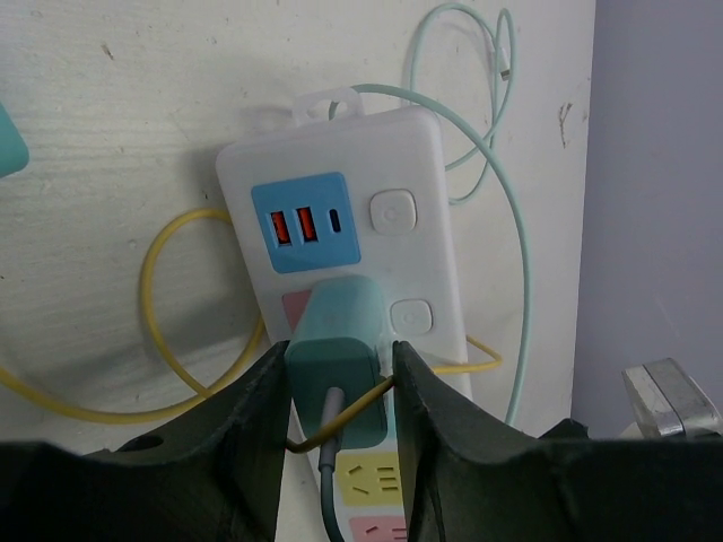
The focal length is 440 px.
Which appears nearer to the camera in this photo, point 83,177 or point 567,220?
point 83,177

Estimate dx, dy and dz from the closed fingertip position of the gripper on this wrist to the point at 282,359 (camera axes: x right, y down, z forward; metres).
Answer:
(-0.016, 0.000, -0.023)

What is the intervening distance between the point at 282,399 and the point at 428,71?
0.222m

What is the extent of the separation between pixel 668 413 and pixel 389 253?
0.462ft

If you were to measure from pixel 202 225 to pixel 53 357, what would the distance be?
6.5cm

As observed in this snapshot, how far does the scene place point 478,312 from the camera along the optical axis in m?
0.353

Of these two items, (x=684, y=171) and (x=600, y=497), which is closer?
(x=600, y=497)

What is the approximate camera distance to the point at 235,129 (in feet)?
0.568

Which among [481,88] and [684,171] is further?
[684,171]

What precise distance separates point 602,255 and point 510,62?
352mm

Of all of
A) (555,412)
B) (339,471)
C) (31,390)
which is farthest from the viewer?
(555,412)

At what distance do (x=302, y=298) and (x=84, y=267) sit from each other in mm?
71

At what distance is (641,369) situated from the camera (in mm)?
210

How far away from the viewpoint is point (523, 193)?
0.396 m

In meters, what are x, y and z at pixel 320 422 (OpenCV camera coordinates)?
(-0.015, 0.044, 0.132)

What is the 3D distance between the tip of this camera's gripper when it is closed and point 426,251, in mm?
43

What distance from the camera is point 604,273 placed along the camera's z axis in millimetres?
596

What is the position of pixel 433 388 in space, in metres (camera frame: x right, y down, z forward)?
(0.015, 0.026, 0.099)

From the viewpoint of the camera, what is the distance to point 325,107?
0.182m

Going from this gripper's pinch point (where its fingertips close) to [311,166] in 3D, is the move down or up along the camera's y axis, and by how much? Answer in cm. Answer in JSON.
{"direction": "up", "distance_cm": 5.9}

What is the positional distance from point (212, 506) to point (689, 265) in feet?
2.069

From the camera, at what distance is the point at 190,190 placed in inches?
6.39

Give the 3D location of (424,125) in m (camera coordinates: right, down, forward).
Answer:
(0.017, -0.046, 0.135)

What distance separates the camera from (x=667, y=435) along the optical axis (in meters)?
0.180

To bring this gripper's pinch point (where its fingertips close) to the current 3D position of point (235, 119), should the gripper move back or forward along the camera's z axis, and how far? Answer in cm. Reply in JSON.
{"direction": "forward", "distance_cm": 2.4}

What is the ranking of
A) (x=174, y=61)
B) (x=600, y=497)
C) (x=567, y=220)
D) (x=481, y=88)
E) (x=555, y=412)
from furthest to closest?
(x=555, y=412), (x=567, y=220), (x=481, y=88), (x=174, y=61), (x=600, y=497)

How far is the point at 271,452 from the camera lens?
4.11 inches
